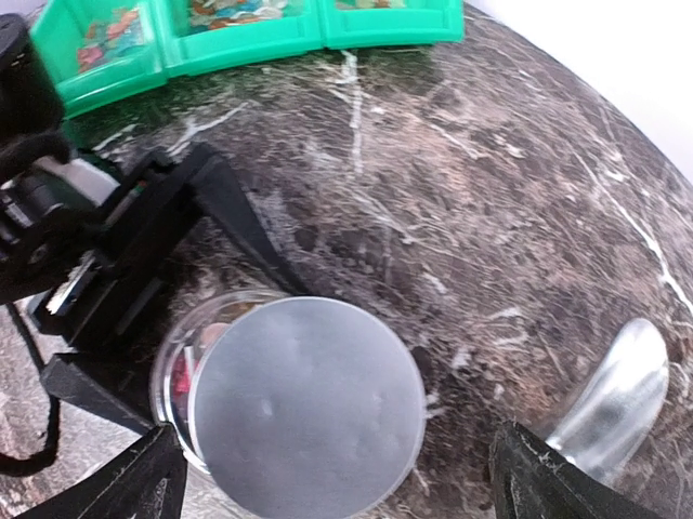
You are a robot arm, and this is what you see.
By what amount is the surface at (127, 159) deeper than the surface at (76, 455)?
3.0 inches
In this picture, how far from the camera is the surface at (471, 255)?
8.7 inches
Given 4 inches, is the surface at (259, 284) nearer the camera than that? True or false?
false
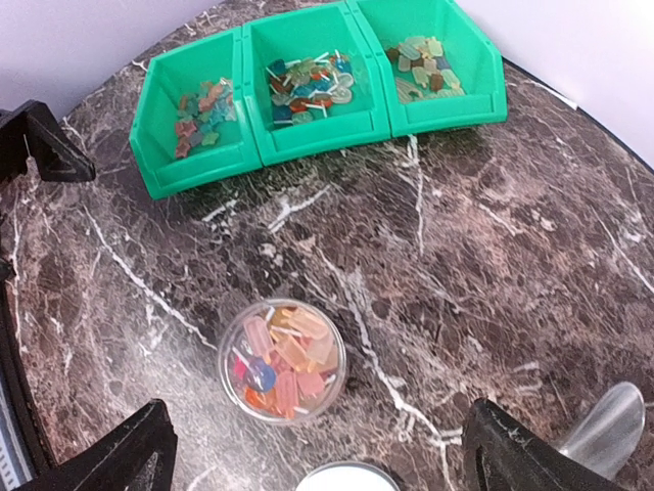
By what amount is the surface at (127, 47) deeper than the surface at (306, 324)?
12.1 inches
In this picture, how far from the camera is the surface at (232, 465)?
9.4 inches
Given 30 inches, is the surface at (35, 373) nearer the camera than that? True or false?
true
